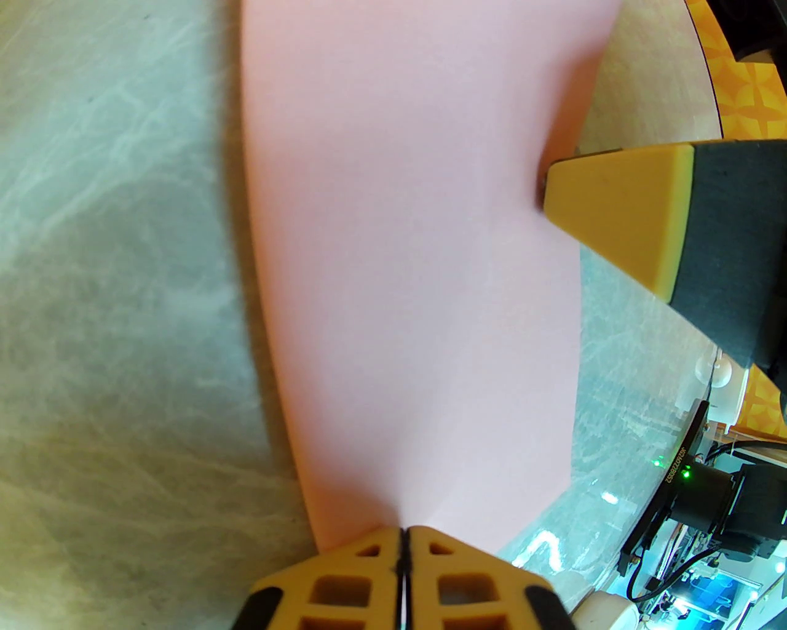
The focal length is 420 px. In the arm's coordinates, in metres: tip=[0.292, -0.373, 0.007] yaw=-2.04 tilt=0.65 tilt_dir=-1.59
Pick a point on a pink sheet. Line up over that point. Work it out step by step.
Pink sheet: at (419, 283)
Where the gripper would land: (370, 521)
Error right in the picture: about 0.007 m
Error up in the picture: about 0.056 m
Picture right, in the arm's axes = (cos(yaw), sin(yaw)) = (cos(-2.04), sin(-2.04)) = (-0.452, -0.892)
Picture up, in the arm's axes = (-sin(yaw), cos(yaw)) = (0.892, -0.452)
Move = error right * picture right + error up * picture up = 0.007 * (-0.452, -0.892) + 0.056 * (0.892, -0.452) = (0.047, -0.032) m
New position = tip + move = (0.292, -0.373) + (0.047, -0.032) = (0.339, -0.405) m
Distance to move = sqrt(0.047^2 + (-0.032)^2) = 0.057 m
Lined up to begin with (within 0.02 m)? 0.057 >= 0.02, so no
